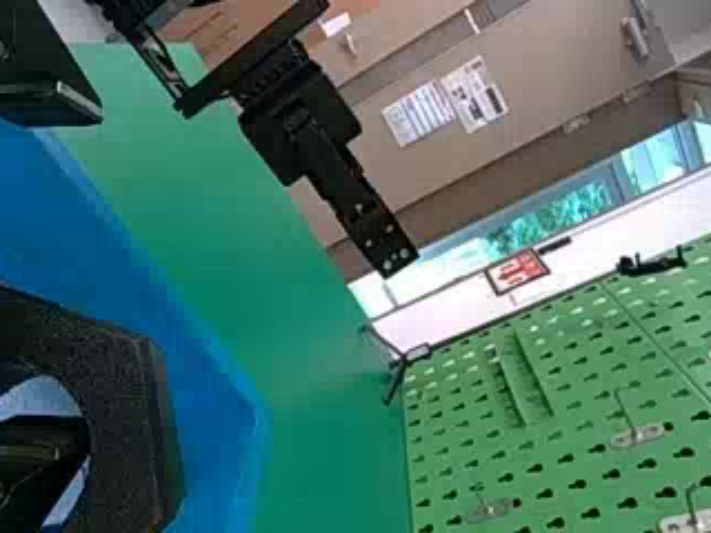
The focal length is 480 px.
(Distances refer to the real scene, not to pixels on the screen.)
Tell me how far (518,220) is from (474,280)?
194.7 cm

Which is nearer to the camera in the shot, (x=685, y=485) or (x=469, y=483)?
(x=685, y=485)

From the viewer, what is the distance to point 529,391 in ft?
3.068

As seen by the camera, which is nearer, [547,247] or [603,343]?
[603,343]

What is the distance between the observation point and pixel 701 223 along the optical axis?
1.250 meters

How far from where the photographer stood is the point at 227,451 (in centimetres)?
36.6

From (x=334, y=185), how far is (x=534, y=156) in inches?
91.58

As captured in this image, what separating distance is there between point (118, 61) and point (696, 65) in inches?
93.38

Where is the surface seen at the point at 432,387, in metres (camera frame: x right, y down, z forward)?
(0.169, 0.271, 1.084)

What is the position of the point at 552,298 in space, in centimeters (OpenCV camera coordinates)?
(44.6, 7.4, 112.9)

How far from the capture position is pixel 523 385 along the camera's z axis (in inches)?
37.64

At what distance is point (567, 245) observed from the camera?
1.476m

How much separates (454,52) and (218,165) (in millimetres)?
1720

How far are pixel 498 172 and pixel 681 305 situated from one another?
159.9 centimetres

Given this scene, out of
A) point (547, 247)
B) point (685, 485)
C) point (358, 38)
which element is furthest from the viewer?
point (358, 38)

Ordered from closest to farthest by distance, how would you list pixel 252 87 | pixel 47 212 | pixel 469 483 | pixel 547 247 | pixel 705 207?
pixel 252 87
pixel 47 212
pixel 469 483
pixel 705 207
pixel 547 247

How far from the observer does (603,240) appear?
1.394 m

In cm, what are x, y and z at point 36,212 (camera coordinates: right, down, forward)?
(-22.4, -3.8, 31.9)

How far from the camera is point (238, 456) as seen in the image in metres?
0.354

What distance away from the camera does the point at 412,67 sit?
2407 mm

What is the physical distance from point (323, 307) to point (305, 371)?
26.8 cm

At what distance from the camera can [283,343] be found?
0.743 meters

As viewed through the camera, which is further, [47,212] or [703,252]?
[703,252]
